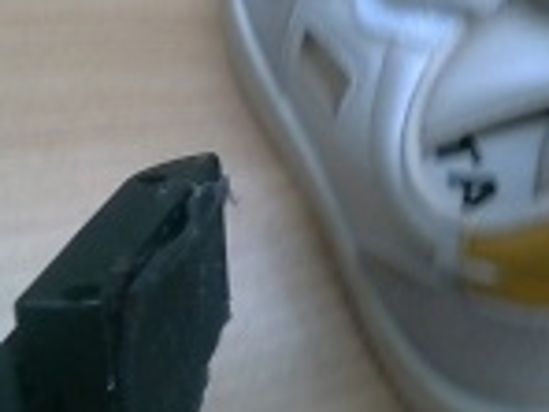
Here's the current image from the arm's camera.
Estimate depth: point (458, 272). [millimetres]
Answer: Approx. 142 mm.
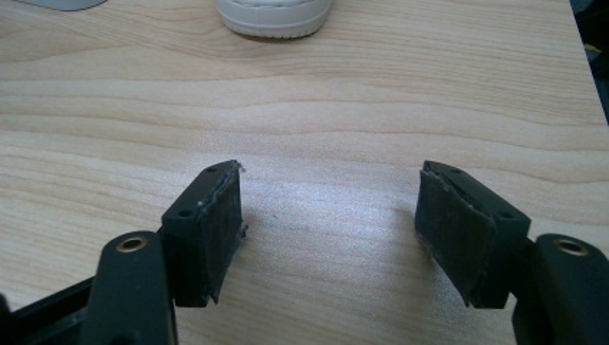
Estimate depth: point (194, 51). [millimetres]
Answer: Approx. 149 mm.
